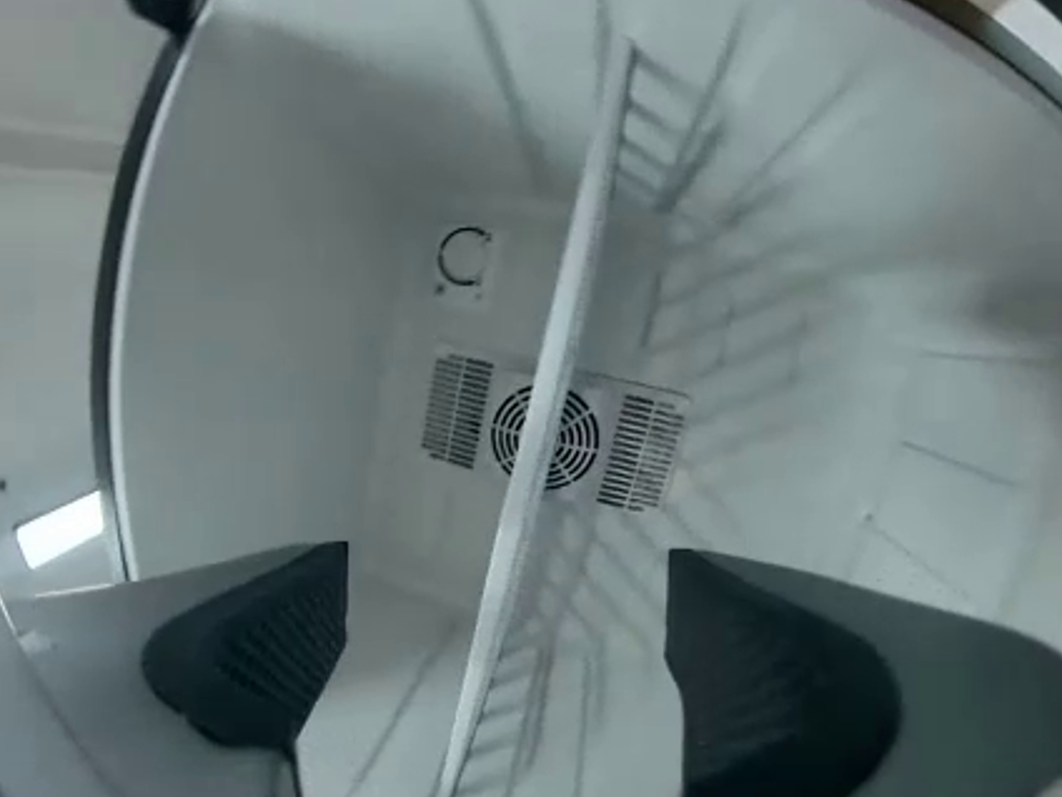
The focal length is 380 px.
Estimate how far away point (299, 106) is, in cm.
14.3
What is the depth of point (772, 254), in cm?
23.2
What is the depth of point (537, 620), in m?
0.29
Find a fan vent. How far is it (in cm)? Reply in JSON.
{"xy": [457, 402], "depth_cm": 29.5}
